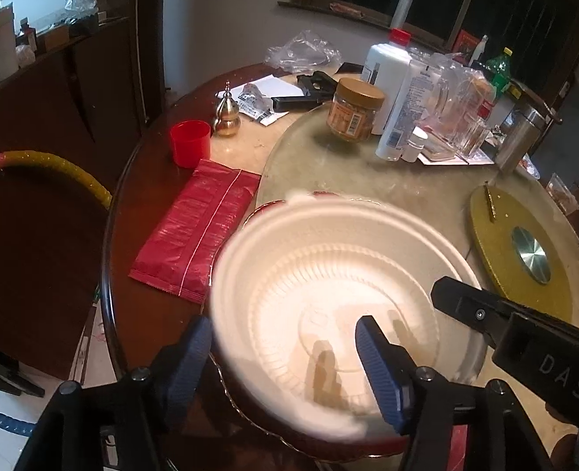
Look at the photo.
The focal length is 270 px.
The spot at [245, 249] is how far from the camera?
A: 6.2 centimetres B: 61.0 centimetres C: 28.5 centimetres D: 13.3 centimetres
D: 13.3 centimetres
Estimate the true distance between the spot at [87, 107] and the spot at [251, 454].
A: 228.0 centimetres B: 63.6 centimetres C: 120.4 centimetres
C: 120.4 centimetres
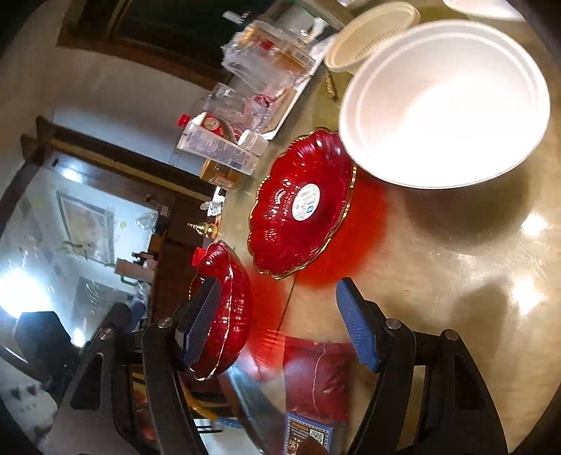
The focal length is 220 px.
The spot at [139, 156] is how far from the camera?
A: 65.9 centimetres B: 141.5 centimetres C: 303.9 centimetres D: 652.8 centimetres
B: 141.5 centimetres
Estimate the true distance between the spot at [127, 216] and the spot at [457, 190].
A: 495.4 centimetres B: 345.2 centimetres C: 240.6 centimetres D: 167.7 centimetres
D: 167.7 centimetres
